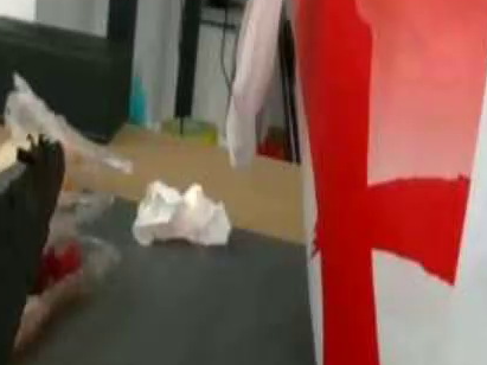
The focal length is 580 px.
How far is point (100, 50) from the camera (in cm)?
79.0
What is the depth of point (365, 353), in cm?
25.9
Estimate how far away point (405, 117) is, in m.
0.238
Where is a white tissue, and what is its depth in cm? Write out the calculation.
Position in the image: (172, 213)
Endpoints: (138, 213), (225, 213)
Size in pixels = 225 - 138 = 87 px
Actual size ≈ 8.7 cm
Depth = focal length * actual size / size in pixels = 580 * 8.7 / 87 = 58.0 cm
